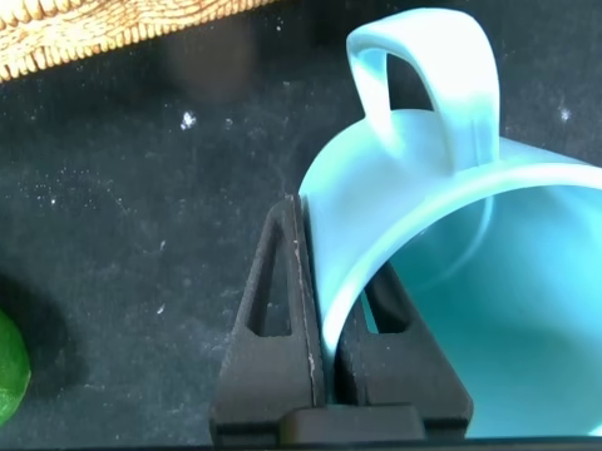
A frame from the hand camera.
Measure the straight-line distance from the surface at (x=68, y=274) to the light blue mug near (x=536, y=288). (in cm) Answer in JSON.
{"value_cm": 16.7}
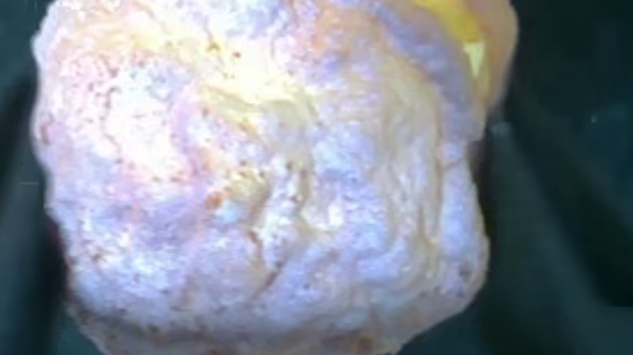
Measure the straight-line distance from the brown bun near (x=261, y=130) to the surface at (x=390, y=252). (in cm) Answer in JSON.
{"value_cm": 2.2}
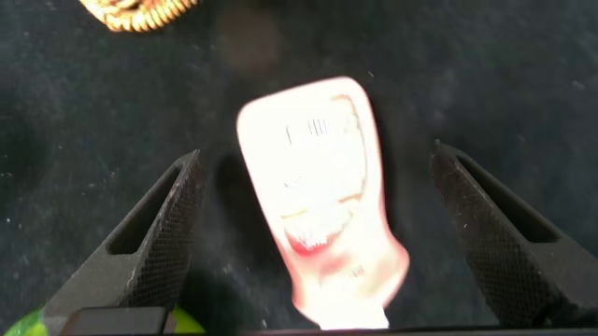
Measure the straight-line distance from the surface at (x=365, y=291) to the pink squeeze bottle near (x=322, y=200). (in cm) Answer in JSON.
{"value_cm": 4.3}
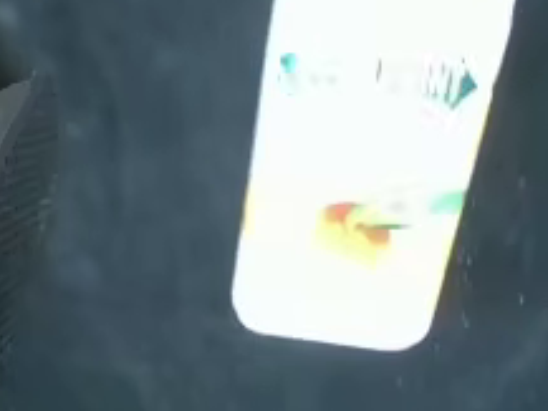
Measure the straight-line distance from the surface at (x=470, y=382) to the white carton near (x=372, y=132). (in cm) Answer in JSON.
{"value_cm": 10.1}
